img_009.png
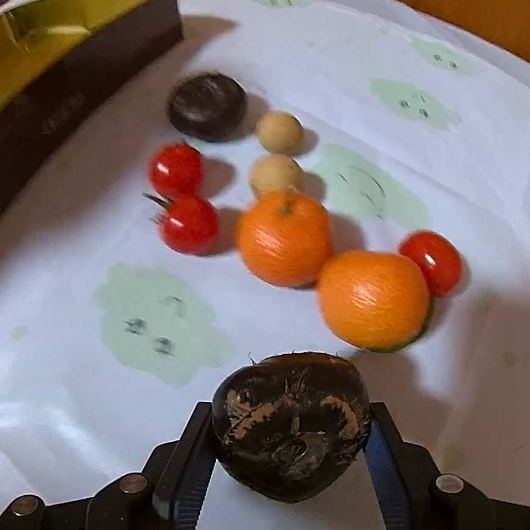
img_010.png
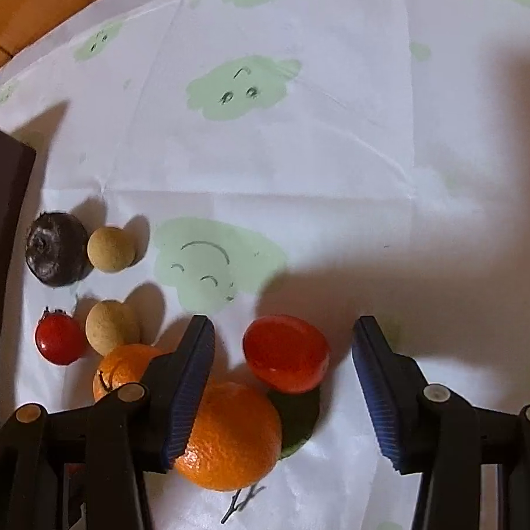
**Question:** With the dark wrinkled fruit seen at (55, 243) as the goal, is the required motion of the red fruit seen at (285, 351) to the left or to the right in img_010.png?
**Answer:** left

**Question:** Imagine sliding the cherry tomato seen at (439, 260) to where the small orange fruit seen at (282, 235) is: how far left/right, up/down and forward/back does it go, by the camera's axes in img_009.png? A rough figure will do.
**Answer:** left 3 in, up 0 in, back 1 in

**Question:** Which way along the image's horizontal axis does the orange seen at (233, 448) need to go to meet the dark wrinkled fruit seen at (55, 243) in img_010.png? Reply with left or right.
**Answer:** left

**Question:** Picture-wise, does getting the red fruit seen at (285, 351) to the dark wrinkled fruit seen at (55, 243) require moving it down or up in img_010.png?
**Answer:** up

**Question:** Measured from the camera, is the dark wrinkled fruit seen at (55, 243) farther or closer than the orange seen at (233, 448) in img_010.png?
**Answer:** farther

